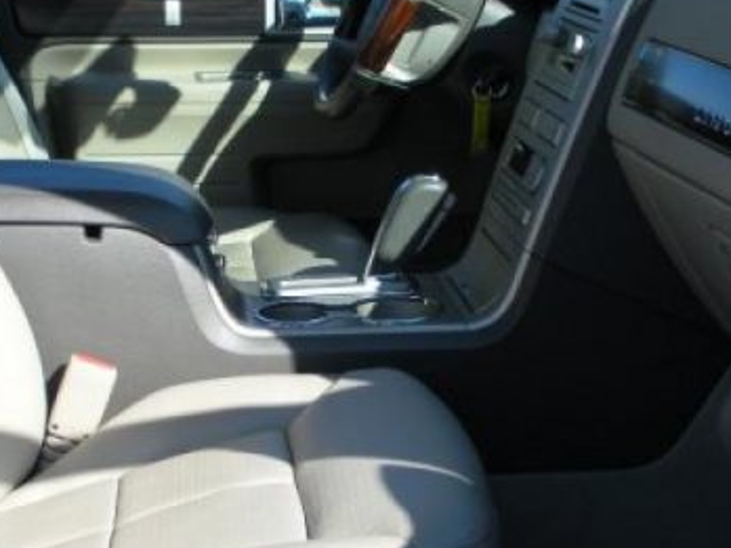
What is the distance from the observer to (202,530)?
1680mm

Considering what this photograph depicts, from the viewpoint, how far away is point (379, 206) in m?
3.47

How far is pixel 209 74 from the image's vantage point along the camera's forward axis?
11.7 feet

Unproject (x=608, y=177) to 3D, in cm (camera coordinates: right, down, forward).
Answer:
(33, -13, 222)

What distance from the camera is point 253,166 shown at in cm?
346

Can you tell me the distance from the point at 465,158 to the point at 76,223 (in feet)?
4.67

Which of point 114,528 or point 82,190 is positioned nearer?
point 114,528

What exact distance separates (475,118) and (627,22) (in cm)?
108

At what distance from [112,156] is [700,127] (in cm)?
186

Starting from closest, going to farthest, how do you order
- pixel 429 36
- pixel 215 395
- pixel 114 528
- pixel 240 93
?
pixel 114 528 → pixel 215 395 → pixel 429 36 → pixel 240 93

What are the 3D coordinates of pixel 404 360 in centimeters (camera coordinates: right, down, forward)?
(5, 11, 217)

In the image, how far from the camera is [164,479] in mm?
1821

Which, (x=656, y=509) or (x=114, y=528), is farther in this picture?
(x=656, y=509)

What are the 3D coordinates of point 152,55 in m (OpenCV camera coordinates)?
(-0.47, -0.48, 3.56)

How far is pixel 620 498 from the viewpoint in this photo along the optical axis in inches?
85.7

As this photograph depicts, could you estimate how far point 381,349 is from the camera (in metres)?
2.17

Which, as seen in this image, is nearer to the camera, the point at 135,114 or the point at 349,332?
the point at 349,332

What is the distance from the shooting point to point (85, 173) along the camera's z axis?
7.32 ft

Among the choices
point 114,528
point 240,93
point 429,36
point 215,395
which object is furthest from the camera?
point 240,93

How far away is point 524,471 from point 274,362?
14.4 inches

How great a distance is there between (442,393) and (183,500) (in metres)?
0.52

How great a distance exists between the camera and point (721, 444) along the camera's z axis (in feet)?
7.09

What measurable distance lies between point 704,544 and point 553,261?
16.8 inches
